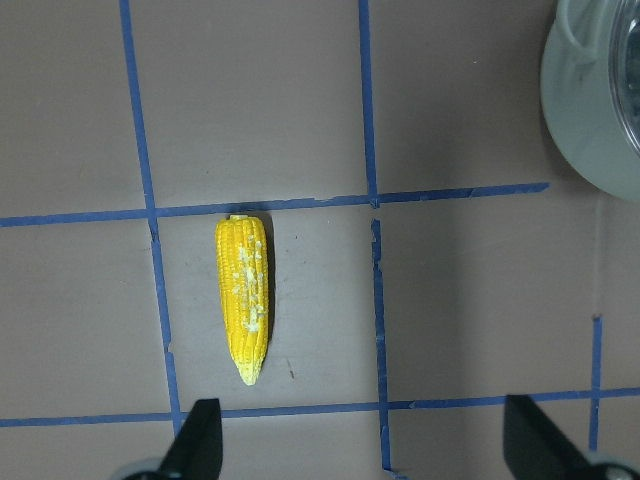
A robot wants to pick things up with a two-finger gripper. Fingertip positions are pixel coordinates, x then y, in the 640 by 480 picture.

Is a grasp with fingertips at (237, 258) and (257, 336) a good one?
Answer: No

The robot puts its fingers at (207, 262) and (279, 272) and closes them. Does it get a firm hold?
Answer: Yes

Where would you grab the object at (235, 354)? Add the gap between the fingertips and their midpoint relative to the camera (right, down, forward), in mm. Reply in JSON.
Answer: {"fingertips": [[214, 302], [279, 300]], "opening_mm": 70, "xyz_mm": [-84, 68, 501]}

